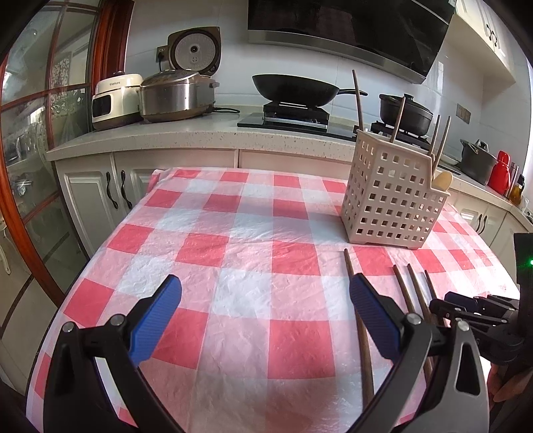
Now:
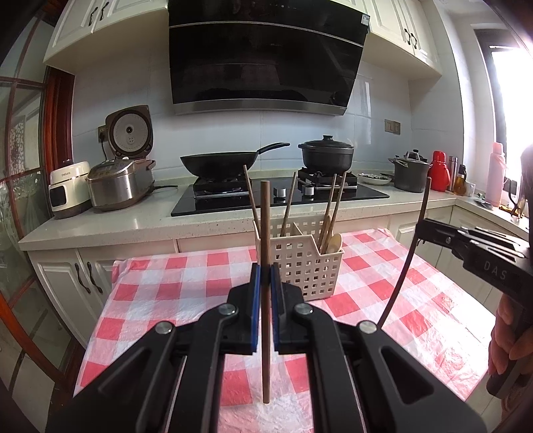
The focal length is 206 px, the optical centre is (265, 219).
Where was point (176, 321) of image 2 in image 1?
[229, 239]
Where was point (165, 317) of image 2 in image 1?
[212, 232]
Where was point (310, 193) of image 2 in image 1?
hidden
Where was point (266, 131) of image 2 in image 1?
[343, 78]
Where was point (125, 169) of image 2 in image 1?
[186, 78]
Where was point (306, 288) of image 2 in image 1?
[403, 227]
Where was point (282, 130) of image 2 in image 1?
[358, 81]
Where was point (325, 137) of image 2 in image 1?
[406, 95]
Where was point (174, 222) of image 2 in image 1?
[241, 131]
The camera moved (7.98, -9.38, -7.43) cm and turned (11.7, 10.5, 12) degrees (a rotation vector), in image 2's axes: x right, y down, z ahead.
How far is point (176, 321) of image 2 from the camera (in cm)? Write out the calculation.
In image 1: (229, 239)
Lens distortion: too large to triangulate
Depth ~ 31.2 cm
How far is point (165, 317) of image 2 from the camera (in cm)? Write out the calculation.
In image 1: (212, 232)
Lens distortion: too large to triangulate
Depth ~ 31.8 cm
